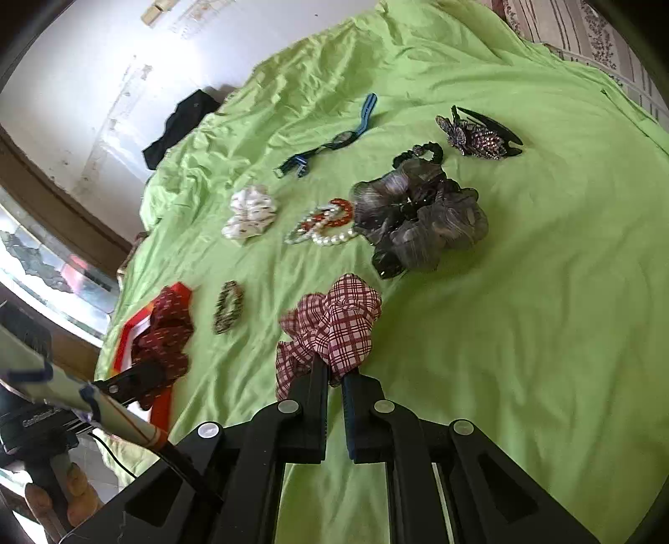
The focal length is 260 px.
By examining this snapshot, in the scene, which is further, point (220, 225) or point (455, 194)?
point (220, 225)

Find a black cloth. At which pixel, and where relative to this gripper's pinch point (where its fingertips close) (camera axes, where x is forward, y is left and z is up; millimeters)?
(180, 126), offset (444, 464, 538)

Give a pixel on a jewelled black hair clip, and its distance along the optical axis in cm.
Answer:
(481, 134), 18.0 cm

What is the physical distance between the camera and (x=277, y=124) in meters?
0.437

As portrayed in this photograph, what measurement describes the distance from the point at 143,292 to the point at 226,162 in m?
0.396

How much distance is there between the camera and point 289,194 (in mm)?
357

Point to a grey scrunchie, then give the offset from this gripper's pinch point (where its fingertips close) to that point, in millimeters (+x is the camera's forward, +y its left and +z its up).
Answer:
(418, 218), offset (24, -55, 82)

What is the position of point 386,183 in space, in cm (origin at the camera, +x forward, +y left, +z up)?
(18.9, -4.5, 8.4)

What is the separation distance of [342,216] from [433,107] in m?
0.221

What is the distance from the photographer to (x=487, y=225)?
0.483 feet

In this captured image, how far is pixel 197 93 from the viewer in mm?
560

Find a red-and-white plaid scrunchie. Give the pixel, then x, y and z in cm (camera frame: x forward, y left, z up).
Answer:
[335,322], at (11.1, -0.2, -1.5)

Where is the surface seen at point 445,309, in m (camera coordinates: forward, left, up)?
(0.158, -0.077, -0.013)

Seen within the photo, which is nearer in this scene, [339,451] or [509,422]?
[509,422]

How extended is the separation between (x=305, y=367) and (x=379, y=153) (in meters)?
0.287

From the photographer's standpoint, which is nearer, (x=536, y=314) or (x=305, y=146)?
(x=536, y=314)

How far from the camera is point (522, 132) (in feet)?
0.574

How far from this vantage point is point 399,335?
168mm

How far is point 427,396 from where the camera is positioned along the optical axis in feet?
0.446

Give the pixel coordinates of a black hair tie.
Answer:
(421,151)

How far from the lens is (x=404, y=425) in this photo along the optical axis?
0.064 metres

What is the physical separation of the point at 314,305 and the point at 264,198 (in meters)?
0.245
